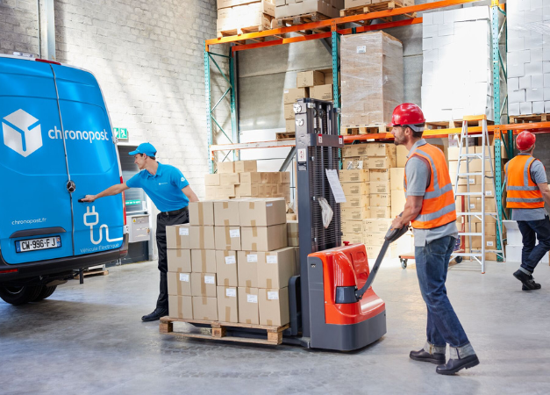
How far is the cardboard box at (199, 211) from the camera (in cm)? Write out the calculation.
Edges: (188, 213), (213, 213)
Actual span: about 22.5 cm
Span in pixels = 213 - 188 = 25 px
Focal length: about 600 px
Depth = focal length * actual span / span in pixels = 600 * 22.5 / 25 = 540.0 cm
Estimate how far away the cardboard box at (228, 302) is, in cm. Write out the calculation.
Edges: (226, 286), (228, 322)
Actual span: about 31.4 cm
Span in pixels = sqrt((228 - 226)^2 + (322 - 286)^2) = 36 px
Depth = focal length * actual span / span in pixels = 600 * 31.4 / 36 = 523.3 cm
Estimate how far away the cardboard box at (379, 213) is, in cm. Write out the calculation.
Edges: (369, 212), (390, 212)
Actual span: about 38.2 cm
Span in pixels = 390 - 369 = 21 px
Depth = focal length * actual span / span in pixels = 600 * 38.2 / 21 = 1091.4 cm
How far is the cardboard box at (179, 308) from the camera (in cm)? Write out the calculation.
Edges: (168, 307), (192, 307)
Actual span: about 22.1 cm
Span in pixels = 192 - 168 = 24 px
Depth = focal length * actual span / span in pixels = 600 * 22.1 / 24 = 552.5 cm
